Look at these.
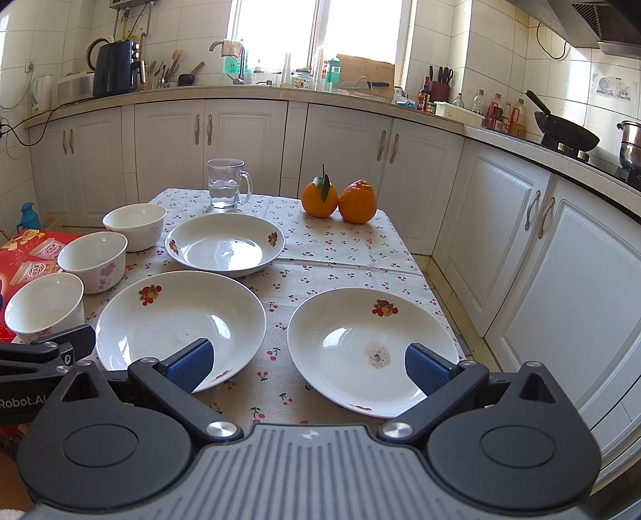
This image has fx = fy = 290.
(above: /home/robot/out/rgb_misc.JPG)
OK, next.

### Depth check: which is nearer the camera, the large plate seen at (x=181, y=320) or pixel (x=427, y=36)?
large plate seen at (x=181, y=320)

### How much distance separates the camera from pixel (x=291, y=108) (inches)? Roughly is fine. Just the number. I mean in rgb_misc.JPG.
45

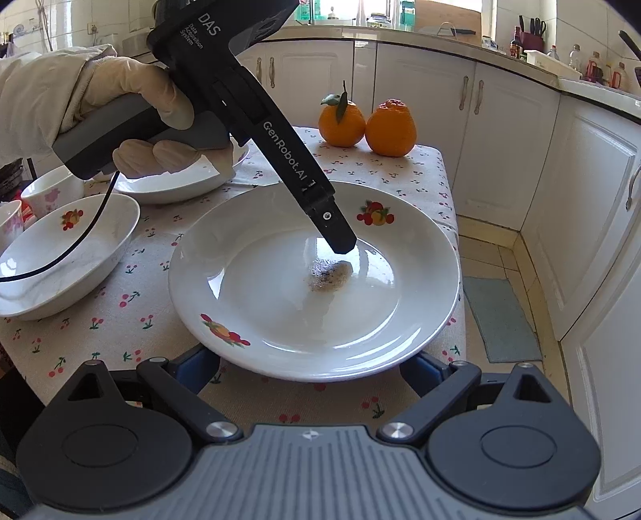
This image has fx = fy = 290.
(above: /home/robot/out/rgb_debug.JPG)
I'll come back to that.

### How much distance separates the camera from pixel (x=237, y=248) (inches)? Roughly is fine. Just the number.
8

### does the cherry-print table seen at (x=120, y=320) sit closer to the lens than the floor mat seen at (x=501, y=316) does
yes

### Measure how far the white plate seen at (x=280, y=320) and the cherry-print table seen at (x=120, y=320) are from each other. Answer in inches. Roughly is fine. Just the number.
5

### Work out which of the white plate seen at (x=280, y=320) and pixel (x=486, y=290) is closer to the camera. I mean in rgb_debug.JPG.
white plate seen at (x=280, y=320)

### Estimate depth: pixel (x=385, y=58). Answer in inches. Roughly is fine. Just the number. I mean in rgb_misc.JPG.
57

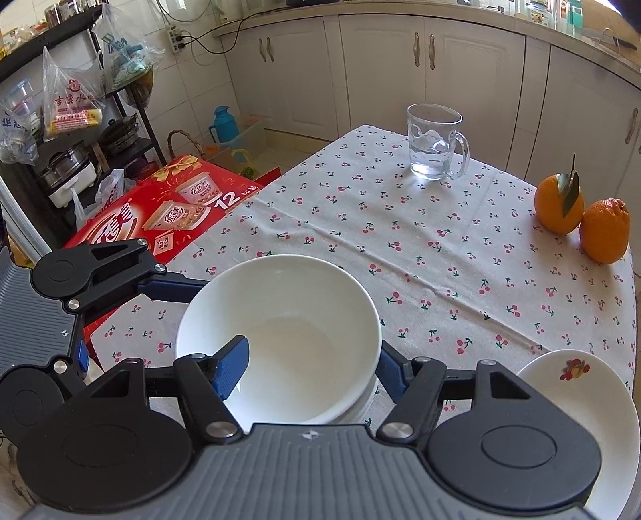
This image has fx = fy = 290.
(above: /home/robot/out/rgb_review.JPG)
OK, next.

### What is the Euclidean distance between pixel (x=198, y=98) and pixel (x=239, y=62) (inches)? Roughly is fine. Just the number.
13

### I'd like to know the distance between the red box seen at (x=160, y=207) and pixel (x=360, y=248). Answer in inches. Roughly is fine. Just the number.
15

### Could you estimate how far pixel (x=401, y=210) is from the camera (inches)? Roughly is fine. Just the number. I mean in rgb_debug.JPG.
8

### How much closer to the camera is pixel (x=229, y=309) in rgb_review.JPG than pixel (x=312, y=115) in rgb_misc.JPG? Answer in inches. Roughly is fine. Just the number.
39

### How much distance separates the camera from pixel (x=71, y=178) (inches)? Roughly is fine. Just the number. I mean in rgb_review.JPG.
33

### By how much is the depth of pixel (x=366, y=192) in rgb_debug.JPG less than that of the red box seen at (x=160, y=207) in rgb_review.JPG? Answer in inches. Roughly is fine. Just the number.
11

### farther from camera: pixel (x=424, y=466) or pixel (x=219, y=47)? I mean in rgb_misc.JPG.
pixel (x=219, y=47)

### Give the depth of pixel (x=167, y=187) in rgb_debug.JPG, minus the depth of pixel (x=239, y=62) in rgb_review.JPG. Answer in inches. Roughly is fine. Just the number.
-41

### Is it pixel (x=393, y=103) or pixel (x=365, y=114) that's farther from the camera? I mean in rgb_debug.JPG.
pixel (x=365, y=114)

